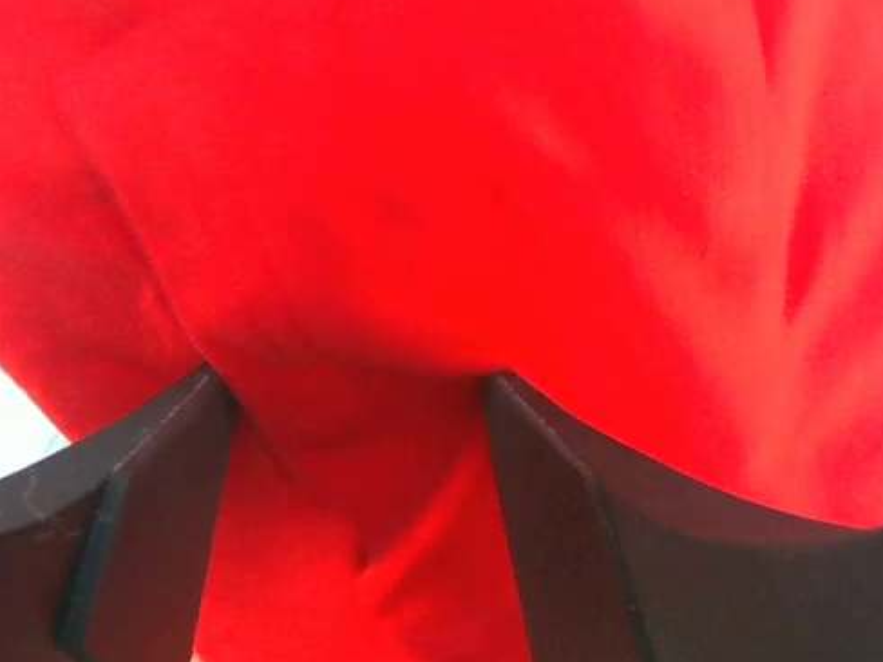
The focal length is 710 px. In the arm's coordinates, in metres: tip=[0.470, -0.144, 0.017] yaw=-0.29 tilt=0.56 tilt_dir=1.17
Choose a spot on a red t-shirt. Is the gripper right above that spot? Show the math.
Red t-shirt: at (368, 134)
Where the gripper would land: (353, 381)
Error right in the image ≈ 0.002 m
Error up in the image ≈ 0.052 m
Image right, in the arm's axes = (cos(yaw), sin(yaw)) = (cos(-0.29), sin(-0.29)) = (0.958, -0.286)
Image up, in the arm's axes = (-sin(yaw), cos(yaw)) = (0.286, 0.958)
Move = error right * image right + error up * image up = 0.002 * (0.958, -0.286) + 0.052 * (0.286, 0.958) = (0.017, 0.049) m
Goal = tip + move = (0.470, -0.144) + (0.017, 0.049) = (0.487, -0.095) m
Length of the move = sqrt(0.017^2 + 0.049^2) = 0.052 m
Lined up (within 0.02 m)? 0.052 >= 0.02, so no
